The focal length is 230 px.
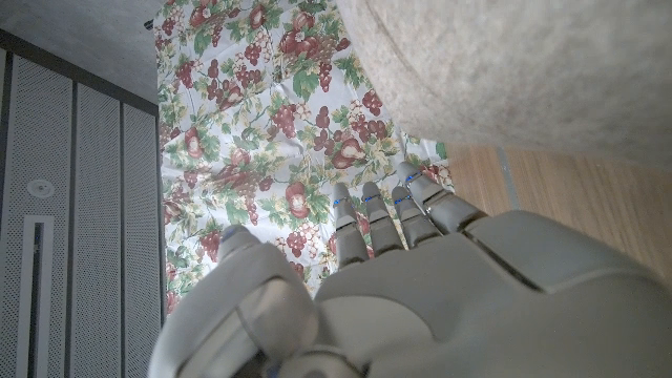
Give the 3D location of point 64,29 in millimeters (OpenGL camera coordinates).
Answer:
(-1130, 651, -967)

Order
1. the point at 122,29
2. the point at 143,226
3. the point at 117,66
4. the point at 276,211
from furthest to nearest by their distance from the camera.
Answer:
1. the point at 143,226
2. the point at 117,66
3. the point at 122,29
4. the point at 276,211

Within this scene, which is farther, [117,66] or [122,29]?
[117,66]

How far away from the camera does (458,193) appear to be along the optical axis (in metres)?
0.502

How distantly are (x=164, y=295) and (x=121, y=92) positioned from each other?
1.096 m

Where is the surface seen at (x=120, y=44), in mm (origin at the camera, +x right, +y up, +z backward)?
(-992, 657, -1065)

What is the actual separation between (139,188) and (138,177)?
0.057 meters

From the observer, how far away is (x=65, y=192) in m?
1.059

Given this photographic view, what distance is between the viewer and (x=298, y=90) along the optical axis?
0.668m

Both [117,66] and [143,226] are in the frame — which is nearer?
[117,66]

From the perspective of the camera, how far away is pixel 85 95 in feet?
3.798

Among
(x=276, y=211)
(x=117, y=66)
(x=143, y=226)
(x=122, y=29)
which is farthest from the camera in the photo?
(x=143, y=226)

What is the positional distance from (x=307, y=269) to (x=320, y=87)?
1.516 feet

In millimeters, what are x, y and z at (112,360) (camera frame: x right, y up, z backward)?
(-1083, -709, -1124)

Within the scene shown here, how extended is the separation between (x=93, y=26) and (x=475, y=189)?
1.519 meters

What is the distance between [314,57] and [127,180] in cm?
130.0

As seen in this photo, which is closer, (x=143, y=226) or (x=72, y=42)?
(x=72, y=42)

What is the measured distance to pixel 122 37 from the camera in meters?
1.033

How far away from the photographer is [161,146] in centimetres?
79.0

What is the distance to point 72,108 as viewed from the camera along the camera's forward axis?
3.639 feet

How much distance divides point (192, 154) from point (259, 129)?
24.7cm

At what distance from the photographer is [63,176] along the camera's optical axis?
3.473ft

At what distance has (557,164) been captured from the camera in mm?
192
